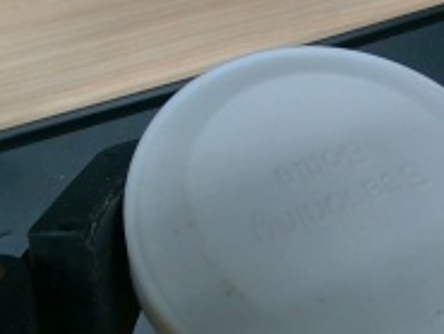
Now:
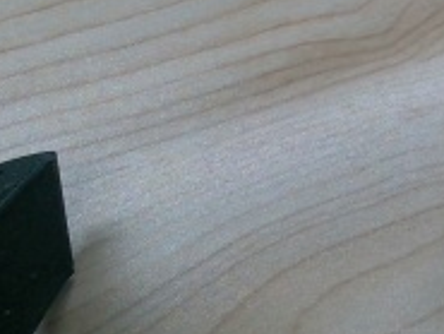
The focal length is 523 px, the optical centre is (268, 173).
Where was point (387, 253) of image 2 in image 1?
out of view
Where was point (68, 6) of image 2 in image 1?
out of view
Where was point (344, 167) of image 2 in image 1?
out of view
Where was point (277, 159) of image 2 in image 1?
out of view
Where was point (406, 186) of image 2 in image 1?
out of view
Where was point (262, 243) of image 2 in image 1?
out of view
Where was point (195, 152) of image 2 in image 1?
out of view
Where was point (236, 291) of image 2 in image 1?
out of view
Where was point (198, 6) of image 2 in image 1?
out of view
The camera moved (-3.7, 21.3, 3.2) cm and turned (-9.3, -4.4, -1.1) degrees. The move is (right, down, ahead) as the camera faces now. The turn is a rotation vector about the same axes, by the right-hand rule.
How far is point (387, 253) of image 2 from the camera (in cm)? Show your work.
Same point in image 1: out of view, so can't triangulate
Depth by eye ≈ 9.7 cm
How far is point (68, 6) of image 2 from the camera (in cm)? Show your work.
Same point in image 1: out of view, so can't triangulate
Depth by eye ≈ 12.2 cm
